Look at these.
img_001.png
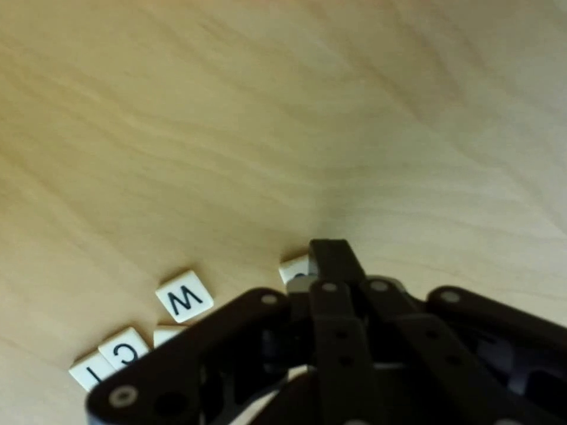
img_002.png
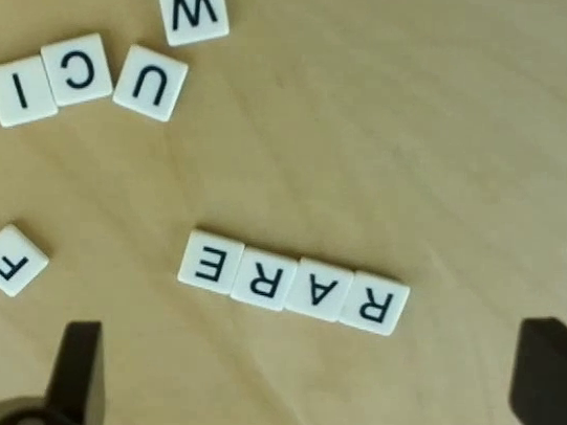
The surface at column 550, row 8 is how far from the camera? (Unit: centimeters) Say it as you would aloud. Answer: twenty-four centimetres
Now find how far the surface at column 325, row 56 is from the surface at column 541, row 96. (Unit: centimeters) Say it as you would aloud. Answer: seven centimetres
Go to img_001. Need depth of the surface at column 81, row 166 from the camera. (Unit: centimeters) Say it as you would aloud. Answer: sixteen centimetres
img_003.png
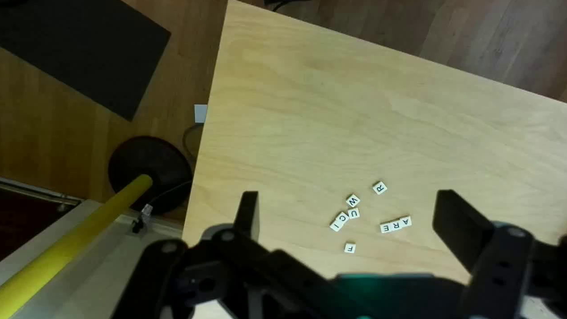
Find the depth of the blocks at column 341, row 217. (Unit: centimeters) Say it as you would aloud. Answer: sixty centimetres
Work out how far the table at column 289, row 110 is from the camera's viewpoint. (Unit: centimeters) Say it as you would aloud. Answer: fifty-four centimetres
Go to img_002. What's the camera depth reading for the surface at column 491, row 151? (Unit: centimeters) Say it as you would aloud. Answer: twenty-five centimetres
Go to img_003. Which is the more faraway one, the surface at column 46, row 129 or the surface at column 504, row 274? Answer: the surface at column 46, row 129
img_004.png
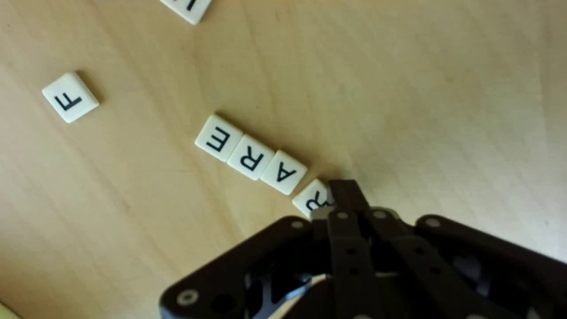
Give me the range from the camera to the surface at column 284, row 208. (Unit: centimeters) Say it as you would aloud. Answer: eighteen centimetres
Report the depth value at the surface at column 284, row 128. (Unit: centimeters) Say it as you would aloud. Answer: sixteen centimetres
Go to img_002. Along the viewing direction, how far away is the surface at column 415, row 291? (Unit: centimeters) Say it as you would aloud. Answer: twenty-six centimetres
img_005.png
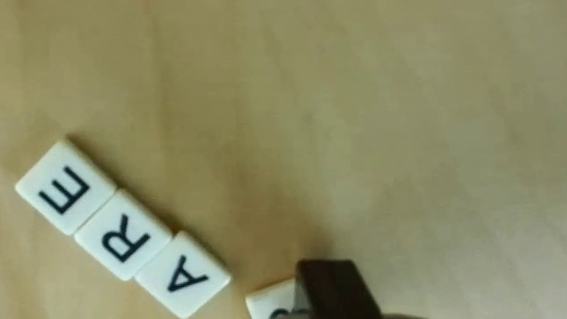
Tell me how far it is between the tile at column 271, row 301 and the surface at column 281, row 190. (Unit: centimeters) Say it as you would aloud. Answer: three centimetres
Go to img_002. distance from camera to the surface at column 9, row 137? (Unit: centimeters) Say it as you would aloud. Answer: twenty-four centimetres
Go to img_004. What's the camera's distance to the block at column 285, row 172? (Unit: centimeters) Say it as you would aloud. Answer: sixteen centimetres
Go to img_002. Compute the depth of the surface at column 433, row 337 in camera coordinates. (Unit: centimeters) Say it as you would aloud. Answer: twenty-seven centimetres
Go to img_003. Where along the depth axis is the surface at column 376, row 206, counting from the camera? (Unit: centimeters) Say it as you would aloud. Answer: fifty-nine centimetres
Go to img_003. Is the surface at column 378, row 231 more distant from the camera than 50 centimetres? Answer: yes
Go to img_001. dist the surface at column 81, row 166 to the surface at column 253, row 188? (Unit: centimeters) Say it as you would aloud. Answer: seven centimetres
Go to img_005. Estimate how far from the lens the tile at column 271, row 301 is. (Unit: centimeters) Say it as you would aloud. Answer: seventeen centimetres
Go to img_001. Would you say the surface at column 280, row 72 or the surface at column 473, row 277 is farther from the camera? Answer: the surface at column 473, row 277
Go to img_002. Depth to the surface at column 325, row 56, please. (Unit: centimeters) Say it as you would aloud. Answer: twenty-four centimetres
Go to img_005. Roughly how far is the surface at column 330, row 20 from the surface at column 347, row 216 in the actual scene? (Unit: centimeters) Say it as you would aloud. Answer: five centimetres
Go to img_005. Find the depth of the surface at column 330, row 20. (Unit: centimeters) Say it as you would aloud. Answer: fifteen centimetres
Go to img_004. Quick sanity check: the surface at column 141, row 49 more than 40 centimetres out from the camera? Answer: no
